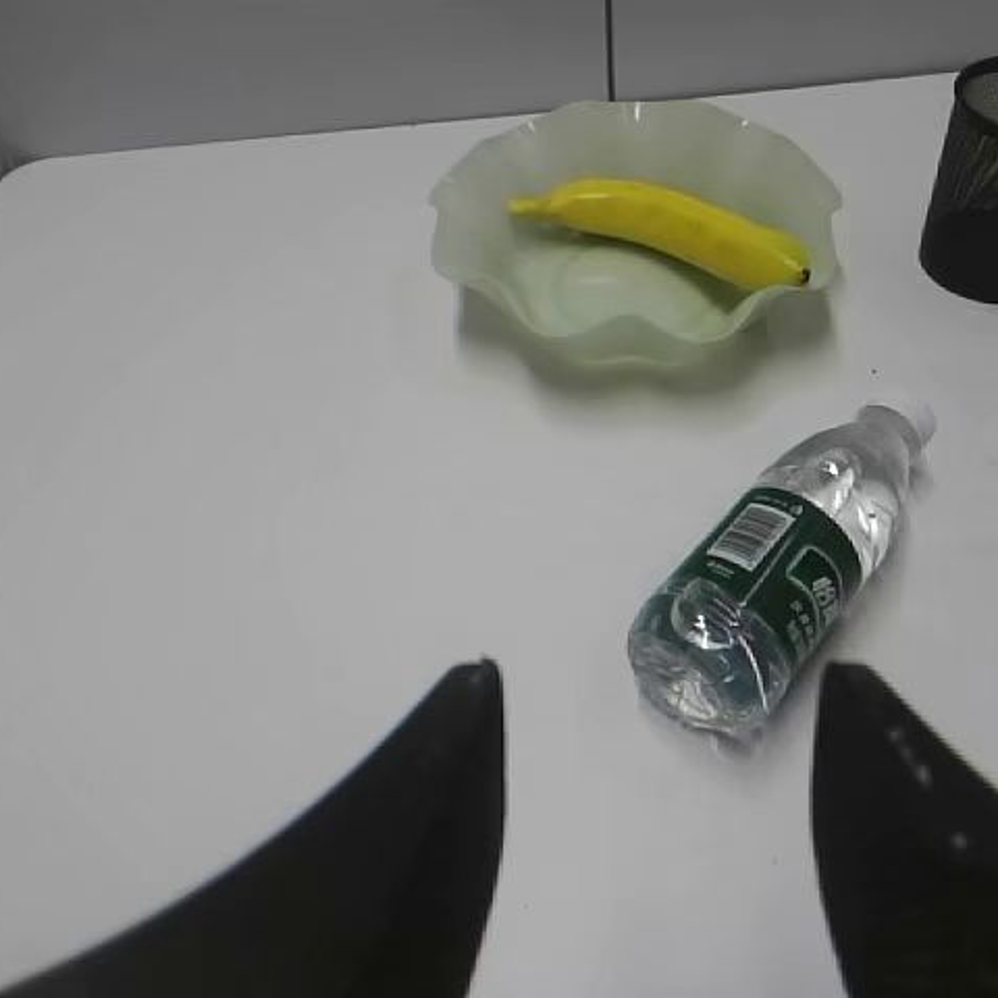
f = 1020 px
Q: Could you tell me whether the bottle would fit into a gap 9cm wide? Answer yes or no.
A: Yes
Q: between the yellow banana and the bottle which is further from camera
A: The more distant is the yellow banana.
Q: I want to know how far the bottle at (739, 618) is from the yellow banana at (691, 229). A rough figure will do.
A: About 26cm apart.
